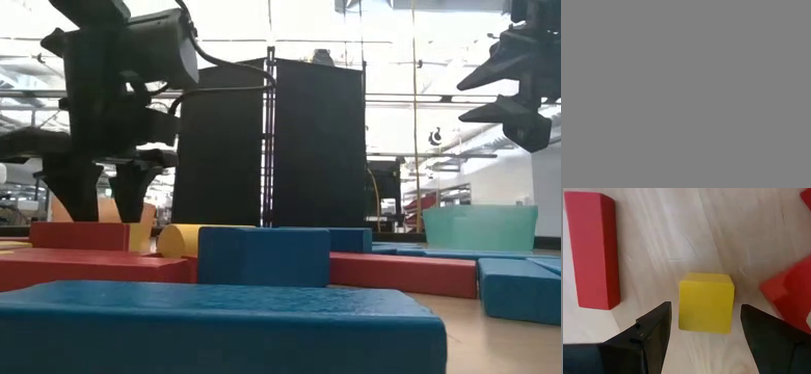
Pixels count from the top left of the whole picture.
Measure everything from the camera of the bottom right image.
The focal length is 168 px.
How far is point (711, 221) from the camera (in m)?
0.111
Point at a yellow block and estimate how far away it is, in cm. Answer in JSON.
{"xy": [705, 301], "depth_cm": 9.1}
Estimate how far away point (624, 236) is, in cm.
11.9
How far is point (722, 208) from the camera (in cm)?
10.8
